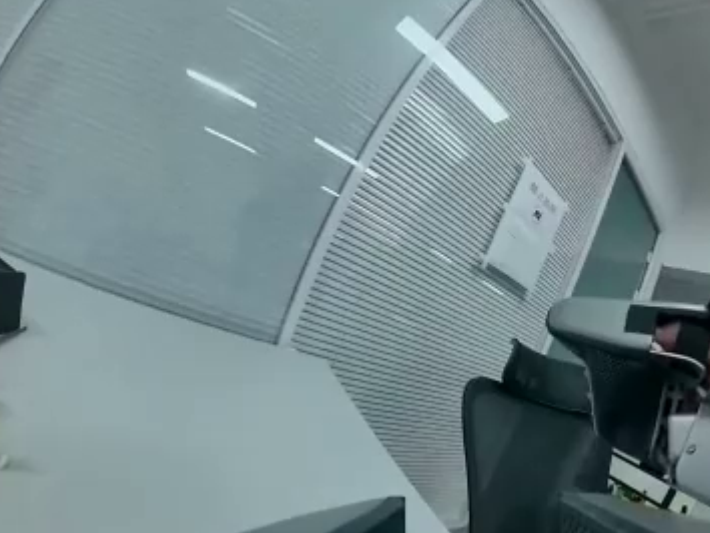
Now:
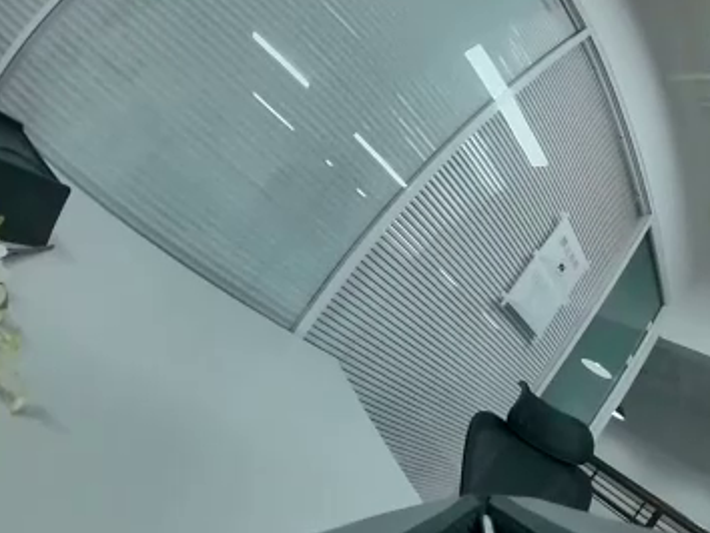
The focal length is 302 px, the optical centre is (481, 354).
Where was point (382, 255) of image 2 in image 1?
[346, 246]
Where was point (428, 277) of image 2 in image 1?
[398, 257]
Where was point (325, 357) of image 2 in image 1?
[312, 360]
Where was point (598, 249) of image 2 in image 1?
[573, 188]
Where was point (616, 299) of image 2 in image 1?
[606, 236]
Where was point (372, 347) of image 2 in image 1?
[359, 340]
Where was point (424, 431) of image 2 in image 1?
[431, 410]
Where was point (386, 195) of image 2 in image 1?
[339, 180]
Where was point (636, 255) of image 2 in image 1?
[617, 186]
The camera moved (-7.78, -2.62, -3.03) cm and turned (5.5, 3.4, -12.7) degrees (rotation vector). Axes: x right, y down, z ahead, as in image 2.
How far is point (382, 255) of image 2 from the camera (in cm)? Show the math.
In image 1: (346, 246)
Lens distortion: too large to triangulate
Estimated depth ≈ 81.4 cm
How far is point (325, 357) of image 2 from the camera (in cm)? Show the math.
In image 1: (312, 360)
Lens distortion: too large to triangulate
Estimated depth ≈ 75.1 cm
